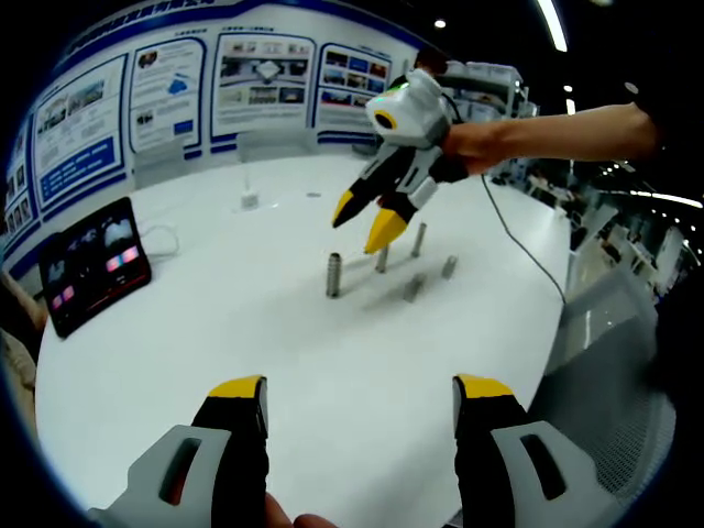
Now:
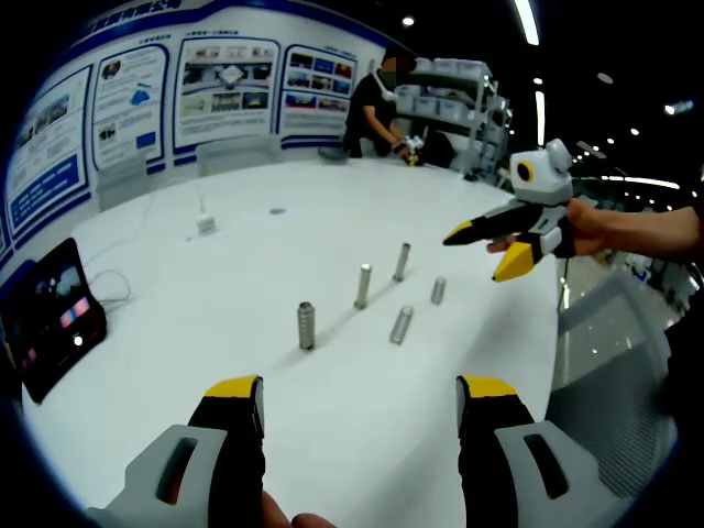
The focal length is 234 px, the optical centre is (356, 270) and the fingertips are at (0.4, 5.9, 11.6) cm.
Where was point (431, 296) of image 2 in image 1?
[443, 271]
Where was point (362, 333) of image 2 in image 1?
[380, 290]
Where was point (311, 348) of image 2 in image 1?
[336, 295]
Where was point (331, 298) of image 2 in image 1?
[356, 263]
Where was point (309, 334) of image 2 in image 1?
[336, 283]
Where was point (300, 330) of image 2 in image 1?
[328, 277]
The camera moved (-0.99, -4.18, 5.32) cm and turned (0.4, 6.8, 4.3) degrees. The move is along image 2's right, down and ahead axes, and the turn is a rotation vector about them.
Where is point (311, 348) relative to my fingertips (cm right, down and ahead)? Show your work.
Match in image 1: (336, 295)
Lens distortion: too large to triangulate
Estimated depth ≈ 22.3 cm
Right of the camera ≈ -4.5 cm
Down from the camera ≈ 7.9 cm
Offset = (right, down, depth) - fingertips = (-4.5, 7.9, 22.3) - (0.4, 5.9, 11.6) = (-4.9, 2.0, 10.7) cm
Between the fingers? no
